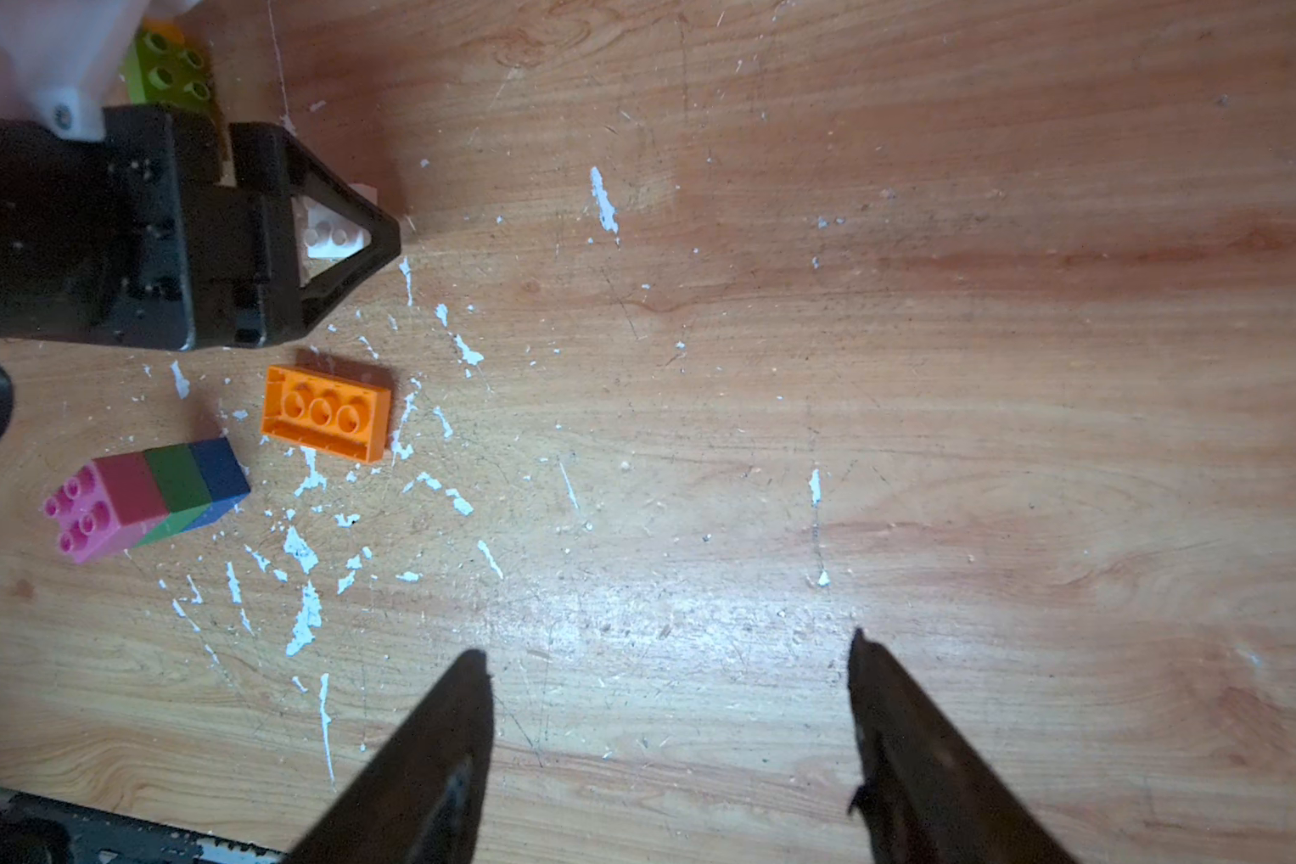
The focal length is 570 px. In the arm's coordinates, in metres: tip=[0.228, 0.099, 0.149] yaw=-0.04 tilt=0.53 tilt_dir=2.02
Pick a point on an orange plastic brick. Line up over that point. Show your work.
Orange plastic brick: at (323, 412)
Spot straight below the gripper: (766, 488)
Error right in the image ≈ -0.210 m
Error up in the image ≈ 0.022 m
Image right, in the arm's axes = (cos(yaw), sin(yaw)) = (cos(-0.04), sin(-0.04)) = (0.999, -0.040)
Image up, in the arm's axes = (-sin(yaw), cos(yaw)) = (0.040, 0.999)
Move = error right * image right + error up * image up = -0.210 * (0.999, -0.040) + 0.022 * (0.040, 0.999) = (-0.209, 0.030) m
Goal = tip + move = (0.228, 0.099) + (-0.209, 0.030) = (0.019, 0.129) m
Length of the move = sqrt((-0.209)^2 + 0.030^2) = 0.211 m
Already lined up (within 0.02 m)? 0.211 >= 0.02, so no
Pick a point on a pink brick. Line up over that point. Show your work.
Pink brick: at (108, 504)
Spot straight below the gripper: (766, 488)
Error right in the image ≈ -0.272 m
Error up in the image ≈ -0.013 m
Image right, in the arm's axes = (cos(yaw), sin(yaw)) = (cos(-0.04), sin(-0.04)) = (0.999, -0.040)
Image up, in the arm's axes = (-sin(yaw), cos(yaw)) = (0.040, 0.999)
Move = error right * image right + error up * image up = -0.272 * (0.999, -0.040) + (-0.013) * (0.040, 0.999) = (-0.272, -0.002) m
Goal = tip + move = (0.228, 0.099) + (-0.272, -0.002) = (-0.044, 0.097) m
Length of the move = sqrt((-0.272)^2 + (-0.002)^2) = 0.272 m
Already lined up (within 0.02 m)? 0.272 >= 0.02, so no
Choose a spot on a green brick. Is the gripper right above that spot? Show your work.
Green brick: at (171, 462)
Spot straight below the gripper: (766, 488)
Error right in the image ≈ -0.278 m
Error up in the image ≈ -0.001 m
Image right, in the arm's axes = (cos(yaw), sin(yaw)) = (cos(-0.04), sin(-0.04)) = (0.999, -0.040)
Image up, in the arm's axes = (-sin(yaw), cos(yaw)) = (0.040, 0.999)
Move = error right * image right + error up * image up = -0.278 * (0.999, -0.040) + (-0.001) * (0.040, 0.999) = (-0.278, 0.010) m
Goal = tip + move = (0.228, 0.099) + (-0.278, 0.010) = (-0.050, 0.109) m
Length of the move = sqrt((-0.278)^2 + 0.010^2) = 0.278 m
Lined up (within 0.02 m)? 0.278 >= 0.02, so no
